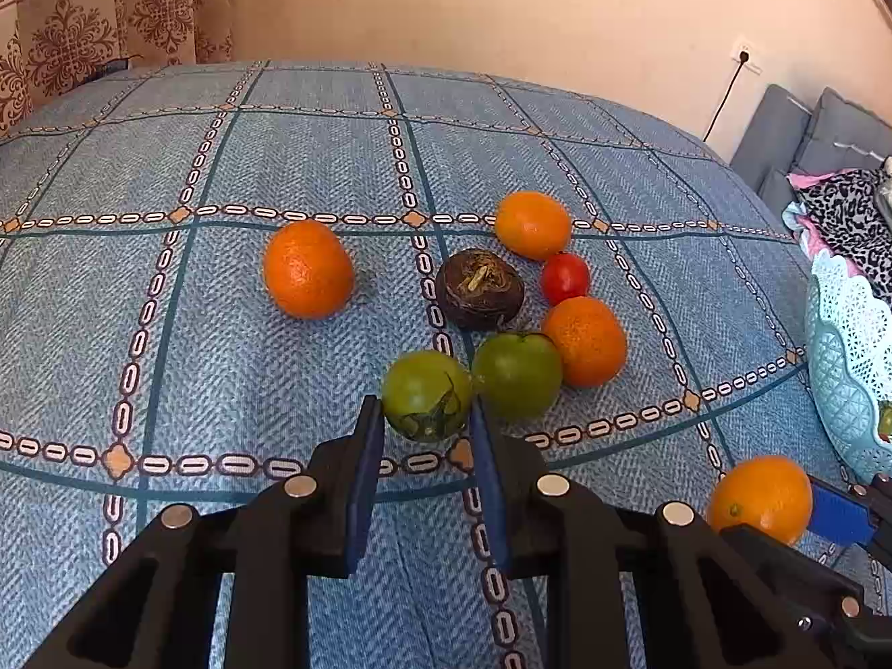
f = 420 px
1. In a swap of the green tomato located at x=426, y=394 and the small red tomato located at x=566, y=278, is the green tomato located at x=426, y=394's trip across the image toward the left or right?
right
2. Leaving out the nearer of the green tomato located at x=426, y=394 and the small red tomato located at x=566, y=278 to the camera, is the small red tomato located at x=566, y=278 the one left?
yes
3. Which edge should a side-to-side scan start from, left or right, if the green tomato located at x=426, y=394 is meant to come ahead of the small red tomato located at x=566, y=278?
left
